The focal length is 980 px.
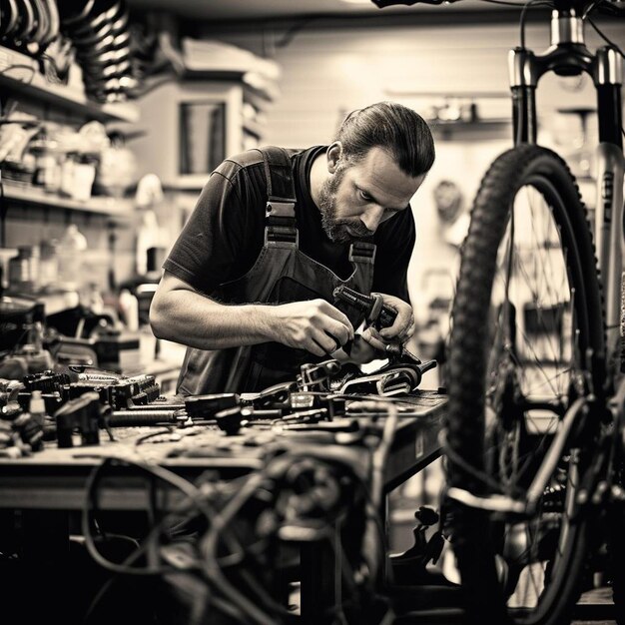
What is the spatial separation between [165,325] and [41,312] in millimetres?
1725

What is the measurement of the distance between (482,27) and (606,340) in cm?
470

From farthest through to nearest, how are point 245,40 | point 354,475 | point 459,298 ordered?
point 245,40 → point 459,298 → point 354,475

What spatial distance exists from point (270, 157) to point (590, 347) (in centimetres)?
100

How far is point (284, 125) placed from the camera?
6.46m

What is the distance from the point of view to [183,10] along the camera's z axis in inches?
241

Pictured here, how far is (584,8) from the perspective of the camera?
83.4 inches

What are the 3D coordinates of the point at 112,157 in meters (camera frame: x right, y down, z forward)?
(-1.05, -0.82, 5.16)

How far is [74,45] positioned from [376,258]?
2590 millimetres

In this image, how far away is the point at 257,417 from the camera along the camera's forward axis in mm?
1845

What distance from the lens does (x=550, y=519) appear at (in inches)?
71.8

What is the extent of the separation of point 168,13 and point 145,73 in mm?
474

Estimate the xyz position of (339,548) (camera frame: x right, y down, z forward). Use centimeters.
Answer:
(4, 33, 136)

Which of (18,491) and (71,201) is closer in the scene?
(18,491)

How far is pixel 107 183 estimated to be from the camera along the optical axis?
17.0ft

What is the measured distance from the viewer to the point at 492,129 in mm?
6340

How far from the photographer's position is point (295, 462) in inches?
48.1

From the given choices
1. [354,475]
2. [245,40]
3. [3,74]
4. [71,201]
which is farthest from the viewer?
[245,40]

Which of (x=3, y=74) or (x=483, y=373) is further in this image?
(x=3, y=74)

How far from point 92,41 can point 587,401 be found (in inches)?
146

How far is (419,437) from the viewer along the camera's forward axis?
1.79 metres

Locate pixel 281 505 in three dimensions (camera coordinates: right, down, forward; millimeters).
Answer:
(-39, 241, 1229)

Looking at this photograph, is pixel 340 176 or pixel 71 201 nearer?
pixel 340 176
